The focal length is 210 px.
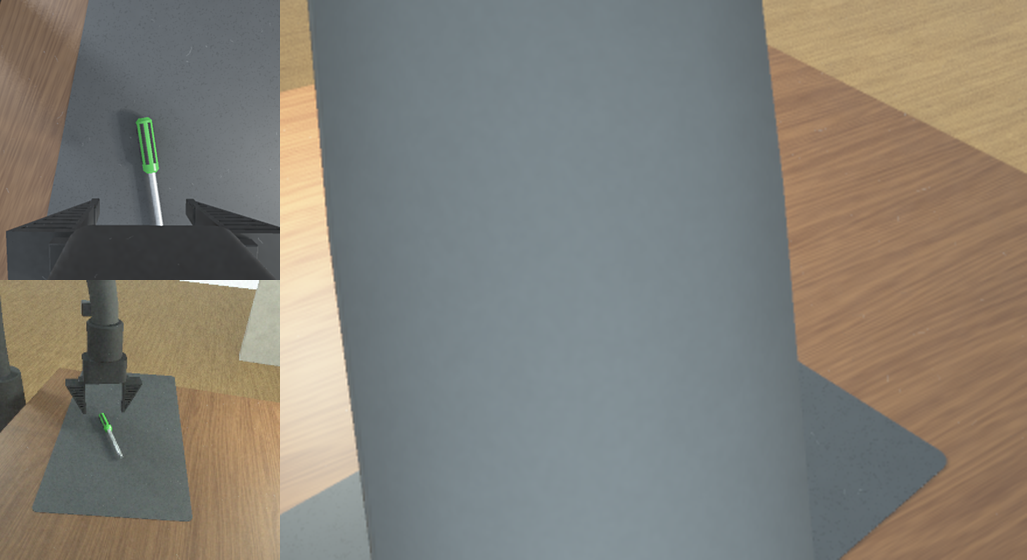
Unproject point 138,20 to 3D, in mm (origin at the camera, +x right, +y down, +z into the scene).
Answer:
(-1, -119, 211)

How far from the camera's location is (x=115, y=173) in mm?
226

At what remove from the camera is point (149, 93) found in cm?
21.9

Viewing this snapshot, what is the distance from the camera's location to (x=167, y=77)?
0.715 ft

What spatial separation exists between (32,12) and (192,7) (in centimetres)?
16.0

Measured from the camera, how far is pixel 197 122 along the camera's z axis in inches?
8.80

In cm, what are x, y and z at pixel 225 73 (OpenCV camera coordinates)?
(8.6, -6.7, 21.9)

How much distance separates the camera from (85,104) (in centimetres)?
21.8

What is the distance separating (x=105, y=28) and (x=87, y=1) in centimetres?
3.2

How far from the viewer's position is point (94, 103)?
218 millimetres

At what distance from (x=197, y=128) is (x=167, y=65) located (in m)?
0.072

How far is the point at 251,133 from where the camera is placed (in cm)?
22.7

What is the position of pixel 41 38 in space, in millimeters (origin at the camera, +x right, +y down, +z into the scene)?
(-100, -104, 210)

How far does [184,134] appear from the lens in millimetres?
225

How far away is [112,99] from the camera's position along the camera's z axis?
21.8 cm

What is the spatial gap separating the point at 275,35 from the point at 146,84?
135 millimetres

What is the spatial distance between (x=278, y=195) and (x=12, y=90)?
0.301 meters
